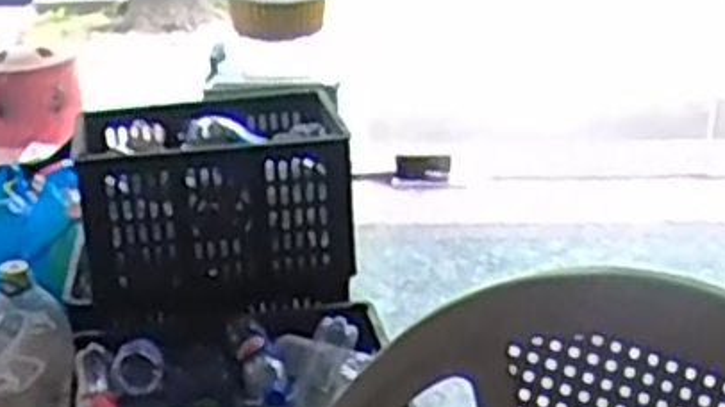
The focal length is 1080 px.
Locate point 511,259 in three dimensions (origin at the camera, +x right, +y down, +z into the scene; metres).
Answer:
(0.360, 0.136, 2.606)

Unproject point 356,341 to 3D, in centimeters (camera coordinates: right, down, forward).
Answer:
(-1.0, 21.4, 167.5)

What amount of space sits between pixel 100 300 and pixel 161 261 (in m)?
0.131

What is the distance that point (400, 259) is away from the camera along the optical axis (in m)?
2.619

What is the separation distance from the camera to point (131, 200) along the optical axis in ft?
5.572

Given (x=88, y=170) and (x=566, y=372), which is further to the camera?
(x=88, y=170)

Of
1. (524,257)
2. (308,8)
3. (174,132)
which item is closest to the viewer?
(174,132)

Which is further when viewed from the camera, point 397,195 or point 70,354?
point 397,195

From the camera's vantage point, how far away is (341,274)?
177.1 cm

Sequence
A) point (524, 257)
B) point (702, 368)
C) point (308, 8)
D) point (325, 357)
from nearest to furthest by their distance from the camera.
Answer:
1. point (702, 368)
2. point (325, 357)
3. point (308, 8)
4. point (524, 257)

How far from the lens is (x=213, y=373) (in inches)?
66.51

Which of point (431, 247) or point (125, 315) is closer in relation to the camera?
point (125, 315)

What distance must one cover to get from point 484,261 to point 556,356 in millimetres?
1674

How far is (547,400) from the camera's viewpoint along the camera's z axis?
88.8 cm

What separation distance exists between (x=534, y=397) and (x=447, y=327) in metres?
0.092

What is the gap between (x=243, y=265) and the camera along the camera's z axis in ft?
5.824

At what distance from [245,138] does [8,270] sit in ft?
1.471

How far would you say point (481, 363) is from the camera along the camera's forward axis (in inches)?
35.54

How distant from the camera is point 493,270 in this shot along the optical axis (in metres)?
2.535

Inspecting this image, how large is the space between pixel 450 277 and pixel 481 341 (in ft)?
5.171

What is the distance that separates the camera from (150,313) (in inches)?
69.97

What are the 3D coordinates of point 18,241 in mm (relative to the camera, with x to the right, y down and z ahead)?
(-673, 75, 2147)

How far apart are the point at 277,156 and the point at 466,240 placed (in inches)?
40.40
